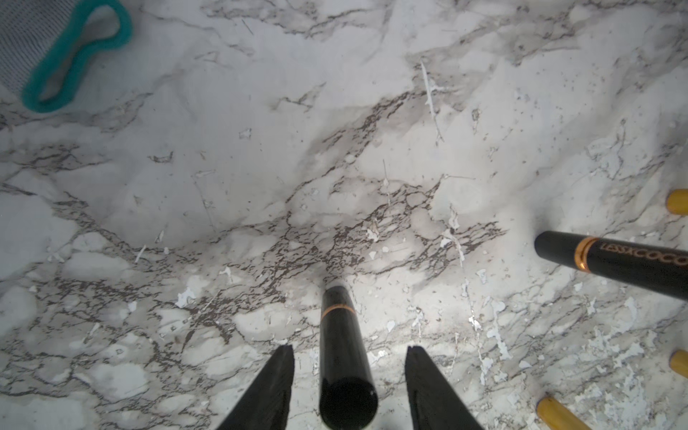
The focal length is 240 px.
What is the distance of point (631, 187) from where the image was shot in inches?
6.69

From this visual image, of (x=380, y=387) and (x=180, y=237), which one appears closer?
(x=180, y=237)

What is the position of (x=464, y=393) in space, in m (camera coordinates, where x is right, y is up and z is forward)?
(0.083, -0.116, 0.172)

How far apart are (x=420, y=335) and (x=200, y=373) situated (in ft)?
0.469

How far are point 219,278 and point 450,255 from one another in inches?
5.79

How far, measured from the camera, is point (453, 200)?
0.157 m

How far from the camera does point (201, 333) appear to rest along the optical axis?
14.8 centimetres

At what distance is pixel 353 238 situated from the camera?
0.152 m

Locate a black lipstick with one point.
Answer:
[341, 342]

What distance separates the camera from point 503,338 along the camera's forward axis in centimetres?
17.1

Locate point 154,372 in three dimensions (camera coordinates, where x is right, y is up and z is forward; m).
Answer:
(-0.119, -0.088, 0.148)

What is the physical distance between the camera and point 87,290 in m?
0.139

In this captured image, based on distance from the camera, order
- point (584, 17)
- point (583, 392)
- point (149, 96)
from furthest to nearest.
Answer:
point (583, 392)
point (584, 17)
point (149, 96)

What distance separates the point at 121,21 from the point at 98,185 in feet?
0.263

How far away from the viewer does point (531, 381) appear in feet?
0.579

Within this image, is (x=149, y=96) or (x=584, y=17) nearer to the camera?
(x=149, y=96)

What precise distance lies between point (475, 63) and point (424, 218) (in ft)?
0.314

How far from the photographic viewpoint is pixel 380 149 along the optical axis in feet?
0.489
